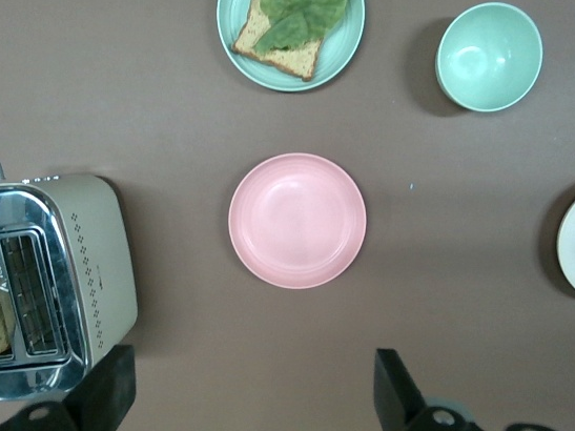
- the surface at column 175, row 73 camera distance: 57.9 centimeters.
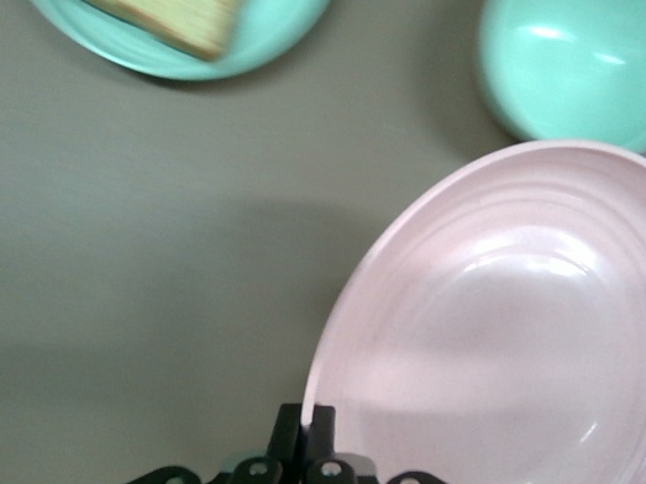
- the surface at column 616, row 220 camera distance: 18.8 centimeters.
